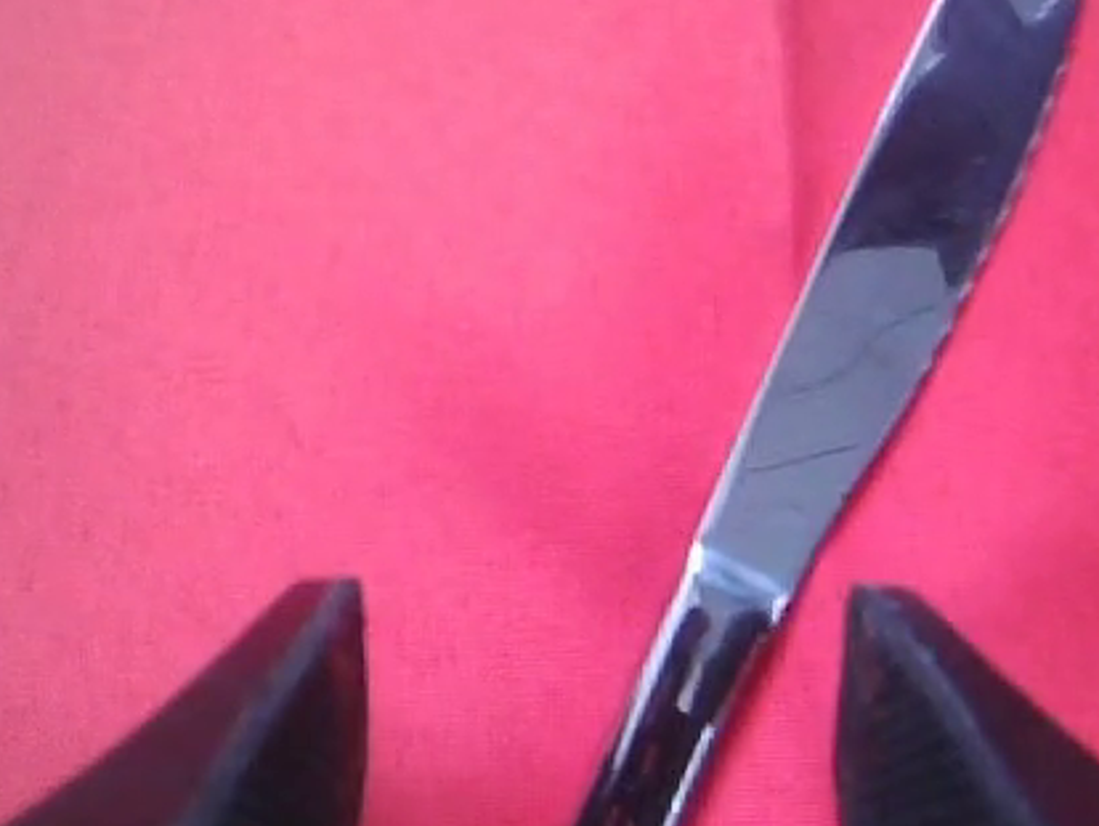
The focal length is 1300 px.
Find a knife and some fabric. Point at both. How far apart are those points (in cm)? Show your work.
Knife: at (930, 195), depth ≈ 15.0 cm
Fabric: at (303, 163), depth ≈ 15.2 cm
Difference across the image ≈ 7.2 cm
Depth difference = 15.2 − 15.0 = 0.2 cm
Straight-line distance = √(difference across the image² + depth difference²) = √(7.2² + 0.2²) = 7.2 cm
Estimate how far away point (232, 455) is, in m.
0.145
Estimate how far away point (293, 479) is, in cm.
14.4
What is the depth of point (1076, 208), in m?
0.152
